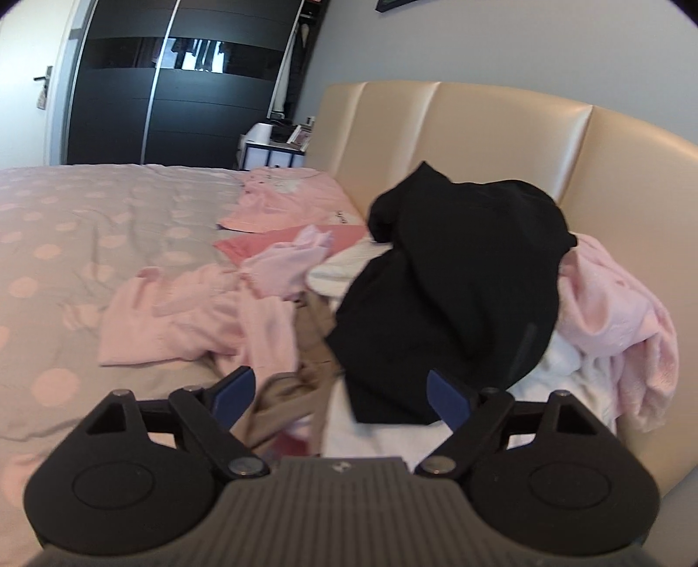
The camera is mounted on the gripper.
is the camera less than 0.4 metres away from the black garment at (458, 279) Answer: Yep
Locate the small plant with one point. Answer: I can't see the small plant here.
For the log: distance between the spot at (299, 196) and the spot at (169, 319)? (Unit: m) Tell me briefly. Answer: Close to 0.705 metres.
Is the spot at (592, 422) in front of the spot at (304, 236), as seen from the camera? Answer: Yep
